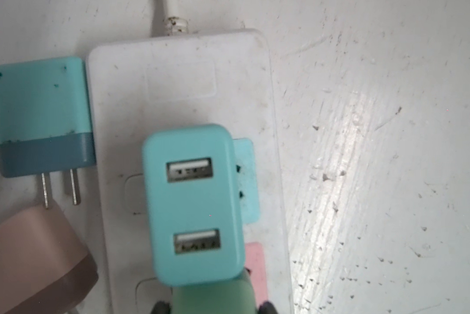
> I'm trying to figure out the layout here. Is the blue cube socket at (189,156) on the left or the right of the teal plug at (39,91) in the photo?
right
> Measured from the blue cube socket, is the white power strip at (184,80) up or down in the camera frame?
up
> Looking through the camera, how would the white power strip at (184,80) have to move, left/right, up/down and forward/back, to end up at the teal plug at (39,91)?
left by 6.1 centimetres / down by 0.4 centimetres / forward by 0.1 centimetres
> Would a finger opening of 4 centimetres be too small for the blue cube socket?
no
